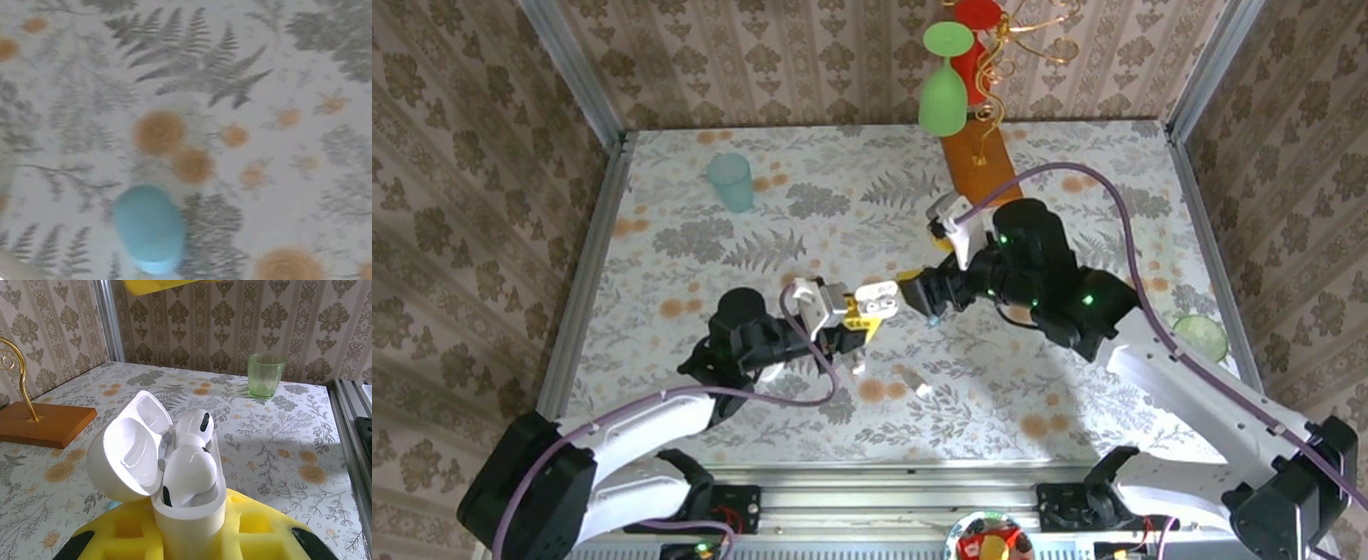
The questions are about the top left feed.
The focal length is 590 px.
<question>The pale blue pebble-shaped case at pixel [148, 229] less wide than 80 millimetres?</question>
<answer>Yes.</answer>
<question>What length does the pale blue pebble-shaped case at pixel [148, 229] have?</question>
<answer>About 61 millimetres.</answer>
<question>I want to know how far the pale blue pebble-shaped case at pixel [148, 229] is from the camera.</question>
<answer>About 374 millimetres.</answer>
